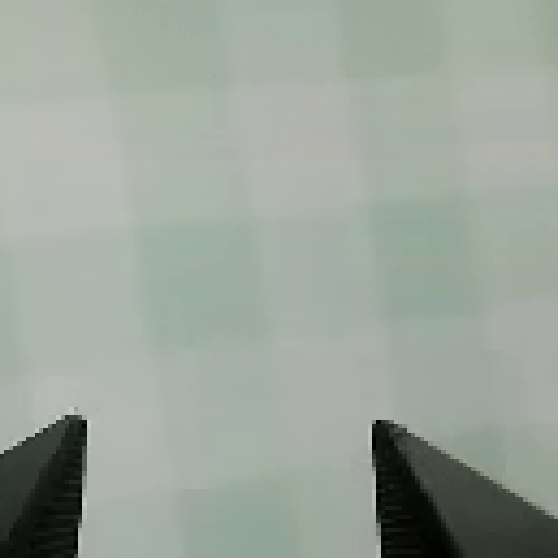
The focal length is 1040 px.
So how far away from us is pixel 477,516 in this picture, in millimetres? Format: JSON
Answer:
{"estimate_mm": 93}
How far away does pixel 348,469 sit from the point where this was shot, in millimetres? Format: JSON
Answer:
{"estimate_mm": 341}
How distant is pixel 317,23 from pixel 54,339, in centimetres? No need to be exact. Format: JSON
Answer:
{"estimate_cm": 13}
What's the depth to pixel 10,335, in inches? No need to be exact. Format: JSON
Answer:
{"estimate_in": 12}
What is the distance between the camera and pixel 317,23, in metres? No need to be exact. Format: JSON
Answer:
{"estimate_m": 0.34}
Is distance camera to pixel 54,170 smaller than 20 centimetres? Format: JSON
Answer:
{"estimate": false}
